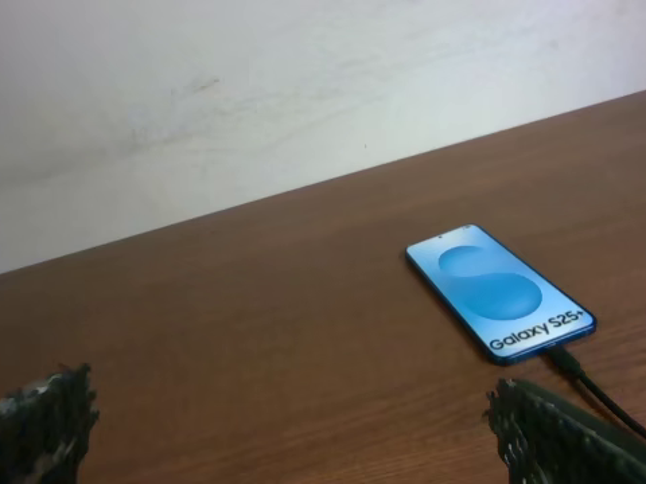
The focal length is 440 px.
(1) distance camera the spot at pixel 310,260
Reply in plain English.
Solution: 464 mm.
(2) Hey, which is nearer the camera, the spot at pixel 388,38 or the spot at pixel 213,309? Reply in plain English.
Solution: The spot at pixel 213,309 is in front.
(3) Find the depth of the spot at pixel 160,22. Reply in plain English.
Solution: Somewhere near 512 mm.
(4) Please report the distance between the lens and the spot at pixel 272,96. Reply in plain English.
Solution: Approximately 570 mm.
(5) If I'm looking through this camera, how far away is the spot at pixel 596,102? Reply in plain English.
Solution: About 636 mm.
